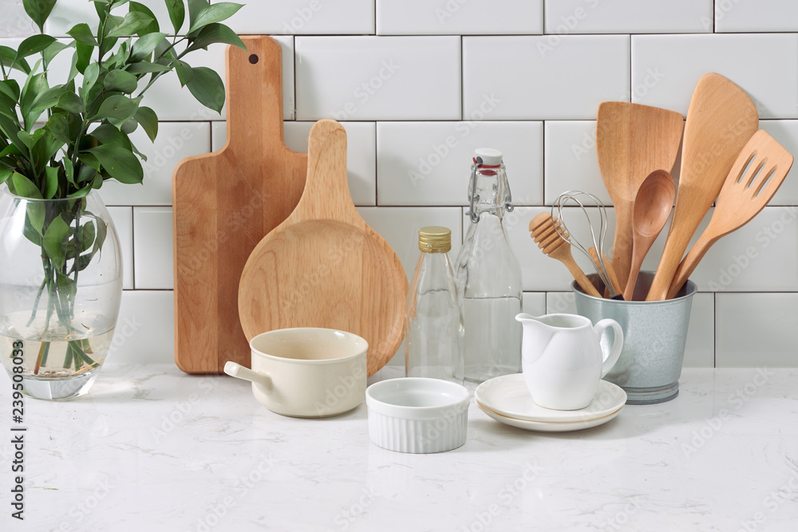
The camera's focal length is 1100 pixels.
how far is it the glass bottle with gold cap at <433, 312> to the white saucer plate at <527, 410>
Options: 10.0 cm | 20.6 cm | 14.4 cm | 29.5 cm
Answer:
14.4 cm
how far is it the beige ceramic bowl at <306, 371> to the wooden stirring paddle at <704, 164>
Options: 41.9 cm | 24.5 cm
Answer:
41.9 cm
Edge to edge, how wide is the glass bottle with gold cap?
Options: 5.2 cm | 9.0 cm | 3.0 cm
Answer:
5.2 cm
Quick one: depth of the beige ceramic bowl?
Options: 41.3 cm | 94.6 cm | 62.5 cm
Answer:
94.6 cm
